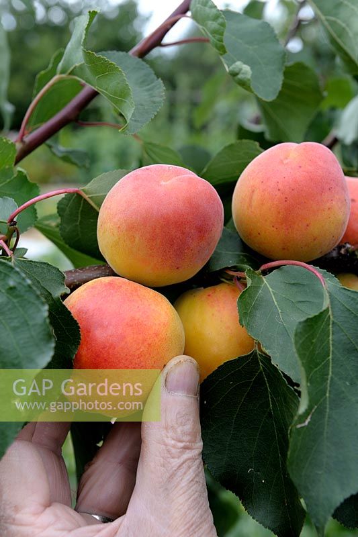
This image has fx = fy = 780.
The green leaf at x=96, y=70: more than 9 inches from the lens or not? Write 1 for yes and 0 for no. 1
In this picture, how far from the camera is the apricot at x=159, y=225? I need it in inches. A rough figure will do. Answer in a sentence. It's roughly 13 inches from the lens.
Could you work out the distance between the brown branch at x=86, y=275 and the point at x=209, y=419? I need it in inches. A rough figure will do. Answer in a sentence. It comes to 3 inches.
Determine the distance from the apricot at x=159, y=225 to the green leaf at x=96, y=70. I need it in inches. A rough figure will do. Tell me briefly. Approximately 3 inches.
